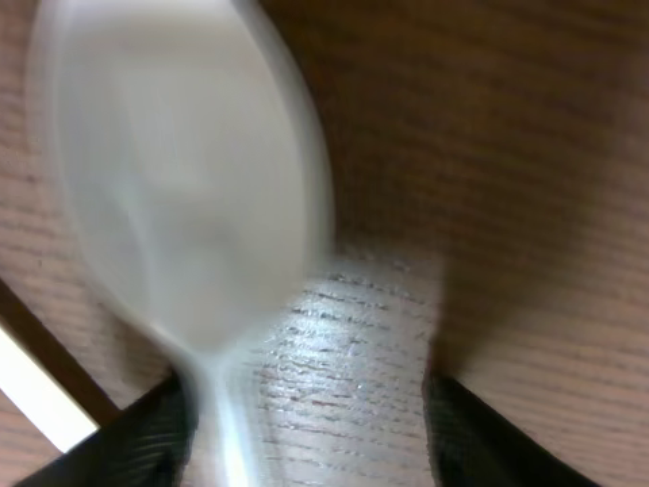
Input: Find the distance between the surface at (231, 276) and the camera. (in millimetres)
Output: 81mm, roughly.
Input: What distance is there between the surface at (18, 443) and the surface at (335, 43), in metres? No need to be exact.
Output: It's about 0.11m.
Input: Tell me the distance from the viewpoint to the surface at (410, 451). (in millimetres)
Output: It's 107mm away.
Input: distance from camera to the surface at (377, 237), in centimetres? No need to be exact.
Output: It's roughly 8cm from the lens.
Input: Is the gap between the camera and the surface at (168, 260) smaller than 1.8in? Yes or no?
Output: No.
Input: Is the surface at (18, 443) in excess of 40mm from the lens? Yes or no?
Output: Yes.
